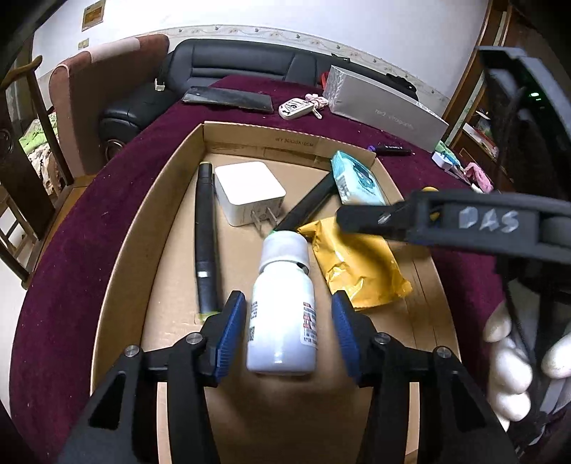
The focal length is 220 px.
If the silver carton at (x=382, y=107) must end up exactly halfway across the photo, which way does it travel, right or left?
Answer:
left
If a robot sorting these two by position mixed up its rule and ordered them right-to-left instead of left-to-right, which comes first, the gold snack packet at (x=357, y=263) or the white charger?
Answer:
the gold snack packet
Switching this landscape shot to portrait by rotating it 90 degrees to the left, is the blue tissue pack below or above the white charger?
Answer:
above
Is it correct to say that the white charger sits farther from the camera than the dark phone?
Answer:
no
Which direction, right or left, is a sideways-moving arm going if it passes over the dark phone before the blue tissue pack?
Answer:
right
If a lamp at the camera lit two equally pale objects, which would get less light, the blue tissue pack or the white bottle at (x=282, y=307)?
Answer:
the blue tissue pack
